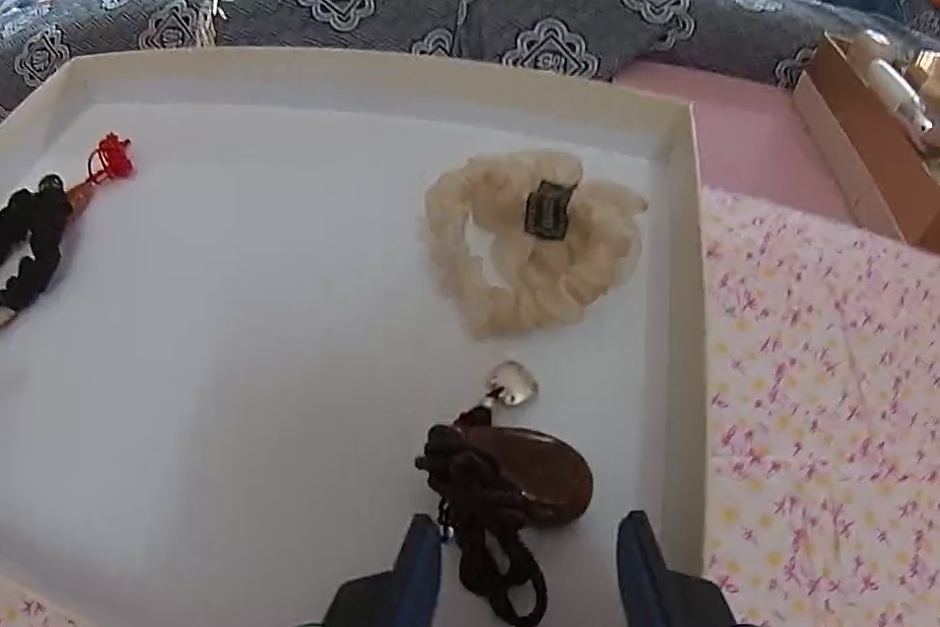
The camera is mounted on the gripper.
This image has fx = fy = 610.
Q1. Cutting the print down the middle and keeping only the right piece, would you still have most of the white tray seen at (208, 417)?
A1. no

Q2. If someone accidentally deleted half the image and the part of the white tray seen at (208, 417) vanished, which half went, left or right?
A2. left

Q3. After rotating the image 180 degrees, would the cream scrunchie seen at (553, 279) be shown higher than the dark brown pendant seen at (553, 479)?
A3. no

Q4. Suppose the picture is drawn on a screen starting at its top row. Which shows up first, the dark brown pendant seen at (553, 479) or the cream scrunchie seen at (553, 279)?
A4. the cream scrunchie

Q5. Suppose the dark brown pendant seen at (553, 479) and the cream scrunchie seen at (553, 279) traded containers that were each made to measure. Which would end up with spare room, the cream scrunchie seen at (553, 279) or the dark brown pendant seen at (553, 479)?
A5. the dark brown pendant

